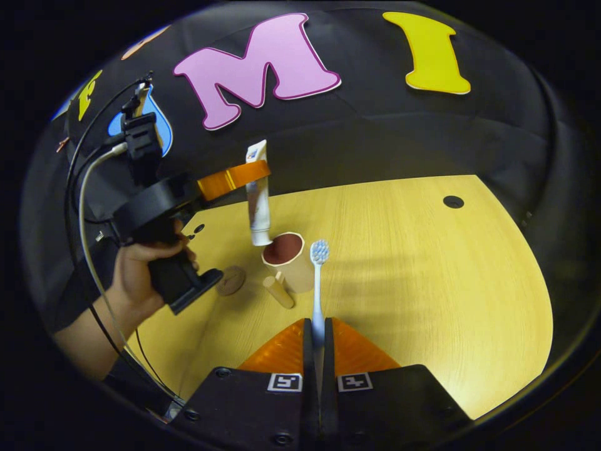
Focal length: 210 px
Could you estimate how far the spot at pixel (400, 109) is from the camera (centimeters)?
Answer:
35.4 centimeters.
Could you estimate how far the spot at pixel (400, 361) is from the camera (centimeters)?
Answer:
19.1 centimeters.
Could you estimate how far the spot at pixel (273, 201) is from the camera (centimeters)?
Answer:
68.4 centimeters.
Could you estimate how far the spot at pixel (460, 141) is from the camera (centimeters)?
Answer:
36.2 centimeters.
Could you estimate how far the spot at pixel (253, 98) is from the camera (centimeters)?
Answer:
37.9 centimeters.
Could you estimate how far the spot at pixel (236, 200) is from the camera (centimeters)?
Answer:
77.4 centimeters.
